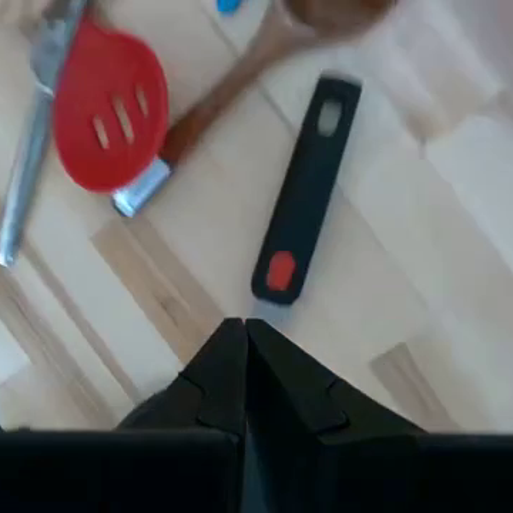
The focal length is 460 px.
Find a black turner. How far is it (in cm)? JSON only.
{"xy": [304, 188], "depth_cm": 22.8}
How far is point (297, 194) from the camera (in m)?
0.23
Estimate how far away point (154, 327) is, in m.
0.28
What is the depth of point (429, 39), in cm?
22.1
